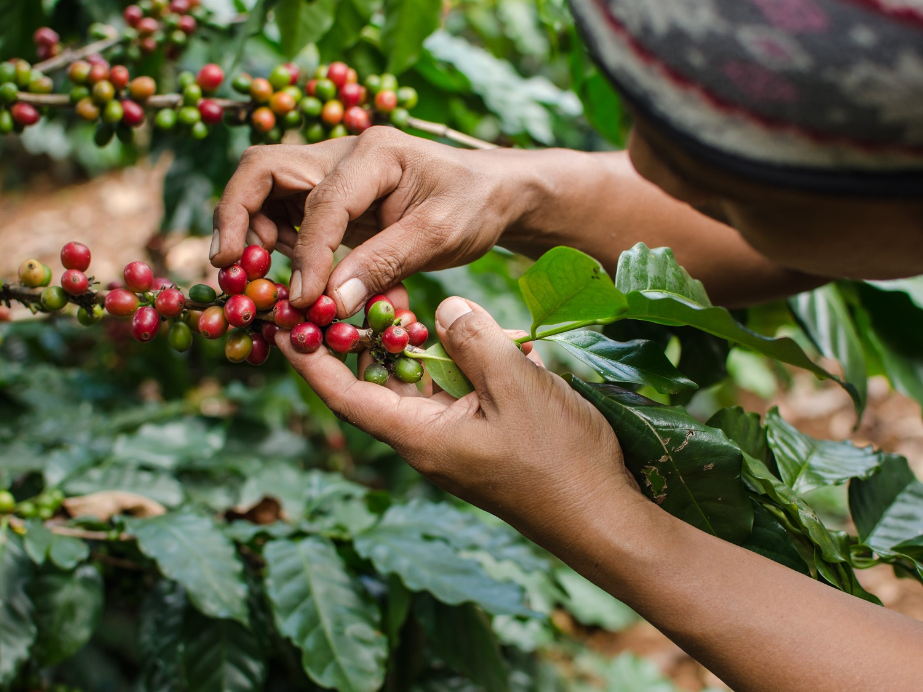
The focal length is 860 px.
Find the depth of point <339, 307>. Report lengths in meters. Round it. 0.41
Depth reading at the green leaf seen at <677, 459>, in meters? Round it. 0.37
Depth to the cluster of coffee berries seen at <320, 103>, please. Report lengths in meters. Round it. 0.53
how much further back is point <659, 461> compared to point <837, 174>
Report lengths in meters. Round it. 0.10
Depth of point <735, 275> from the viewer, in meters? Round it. 0.56
